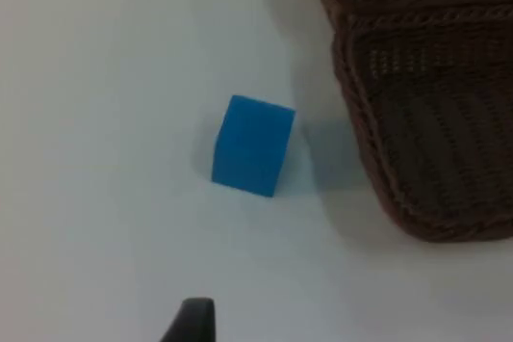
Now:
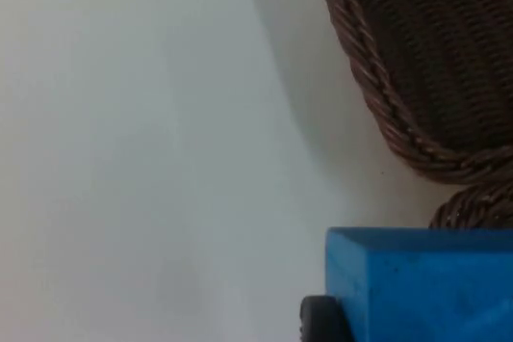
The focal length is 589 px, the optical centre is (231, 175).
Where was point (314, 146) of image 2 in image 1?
[275, 19]
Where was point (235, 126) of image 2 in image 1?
[224, 2]
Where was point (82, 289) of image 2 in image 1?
[111, 76]
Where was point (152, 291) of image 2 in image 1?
[157, 83]
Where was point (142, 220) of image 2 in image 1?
[155, 45]
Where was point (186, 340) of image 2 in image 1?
[176, 110]
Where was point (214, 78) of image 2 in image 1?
out of view
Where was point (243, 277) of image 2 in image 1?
[218, 83]
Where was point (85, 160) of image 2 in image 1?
[121, 9]
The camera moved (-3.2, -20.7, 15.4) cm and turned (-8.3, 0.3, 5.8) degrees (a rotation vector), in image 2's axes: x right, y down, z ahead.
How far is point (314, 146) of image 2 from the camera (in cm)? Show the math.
Same point in image 1: (275, 19)
Lens distortion: small
Corrected for the turn = (275, 19) rotated by (8.3, -0.3, -5.8) degrees = (253, -80)
Parallax in y = -80 − 146 = -226 px
Pixels from centre = -80 − 175 = -255 px
Depth = (focal length × move down − pixels from centre × move ahead) / parallax = (589 × (-20.7) − (-255) × 15.4) / (-226) = (-12192.3 − (-3927)) / (-226) = -8265.3 / (-226) = 36.6 cm
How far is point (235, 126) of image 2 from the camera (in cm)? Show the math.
Same point in image 1: (224, 2)
Lens distortion: small
Corrected for the turn = (224, 2) rotated by (8.3, -0.3, -5.8) degrees = (198, -94)
Parallax in y = -94 − 126 = -220 px
Pixels from centre = -94 − 175 = -269 px
Depth = (focal length × move down − pixels from centre × move ahead) / parallax = (589 × (-20.7) − (-269) × 15.4) / (-220) = (-12192.3 − (-4142.6)) / (-220) = -8049.7 / (-220) = 36.6 cm
